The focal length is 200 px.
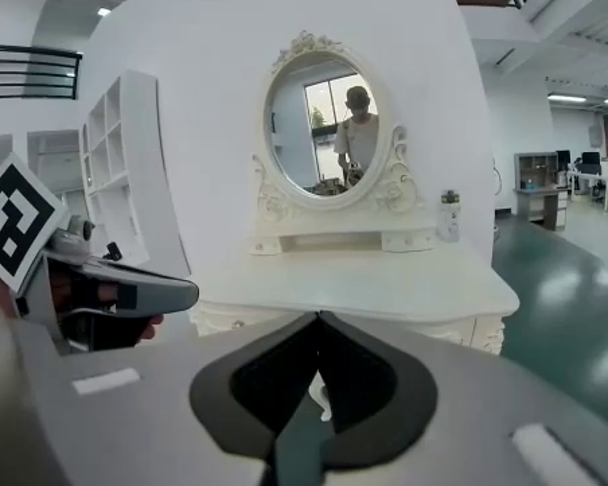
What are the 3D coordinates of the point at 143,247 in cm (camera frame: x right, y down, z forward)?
(-93.9, 4.7, 104.6)

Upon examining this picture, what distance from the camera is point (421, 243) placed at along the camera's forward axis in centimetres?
57.0

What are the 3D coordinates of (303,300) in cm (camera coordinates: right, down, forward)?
(-0.3, 14.0, 48.8)

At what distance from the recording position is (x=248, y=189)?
2.906 feet

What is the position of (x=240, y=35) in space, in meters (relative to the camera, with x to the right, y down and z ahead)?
(-0.331, -0.939, 0.644)

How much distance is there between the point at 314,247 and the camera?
2.659ft

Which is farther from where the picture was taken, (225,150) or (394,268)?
(225,150)

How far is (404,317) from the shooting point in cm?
36.0

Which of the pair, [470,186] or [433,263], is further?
[470,186]

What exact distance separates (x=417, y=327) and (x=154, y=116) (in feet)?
5.373

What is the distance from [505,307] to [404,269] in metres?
0.265

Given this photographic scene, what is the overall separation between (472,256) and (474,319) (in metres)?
0.210

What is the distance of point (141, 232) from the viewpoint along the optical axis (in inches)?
40.80

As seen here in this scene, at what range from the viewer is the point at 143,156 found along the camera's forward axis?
988 millimetres

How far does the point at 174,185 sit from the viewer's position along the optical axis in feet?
3.694

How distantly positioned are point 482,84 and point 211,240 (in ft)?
4.712

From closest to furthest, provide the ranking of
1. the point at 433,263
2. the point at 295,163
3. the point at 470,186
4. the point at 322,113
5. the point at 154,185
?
the point at 433,263
the point at 470,186
the point at 322,113
the point at 295,163
the point at 154,185

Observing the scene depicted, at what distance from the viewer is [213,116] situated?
0.846 metres

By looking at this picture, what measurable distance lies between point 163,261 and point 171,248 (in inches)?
3.90

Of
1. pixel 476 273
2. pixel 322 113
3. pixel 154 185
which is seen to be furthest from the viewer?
pixel 154 185

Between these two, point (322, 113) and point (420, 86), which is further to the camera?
point (322, 113)

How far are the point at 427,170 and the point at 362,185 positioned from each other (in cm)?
24.1

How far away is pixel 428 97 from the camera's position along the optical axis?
0.506 meters
